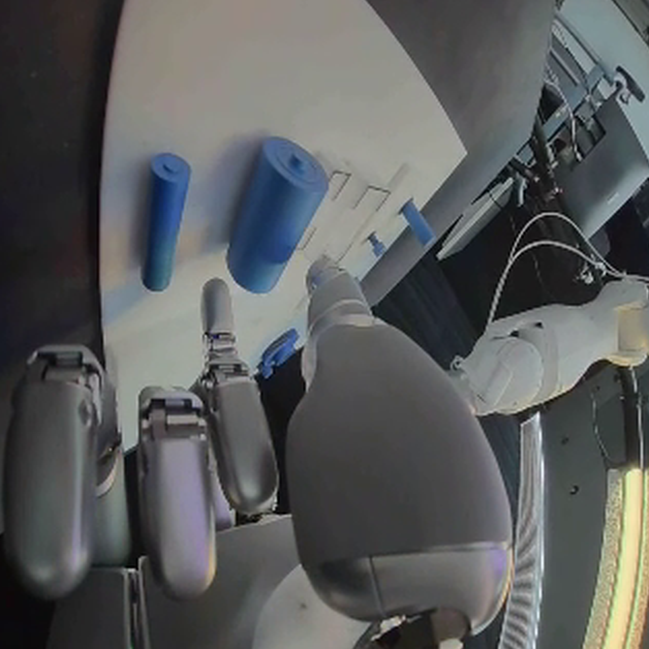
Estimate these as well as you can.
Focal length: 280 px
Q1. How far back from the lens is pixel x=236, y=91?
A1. That's 0.086 m.

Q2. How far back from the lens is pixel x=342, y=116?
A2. That's 0.135 m.

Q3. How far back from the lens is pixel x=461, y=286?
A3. That's 2.597 m.

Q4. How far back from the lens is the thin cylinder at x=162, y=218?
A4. That's 0.085 m.

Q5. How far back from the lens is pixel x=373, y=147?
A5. That's 0.176 m.

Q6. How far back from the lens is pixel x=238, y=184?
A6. That's 0.123 m.

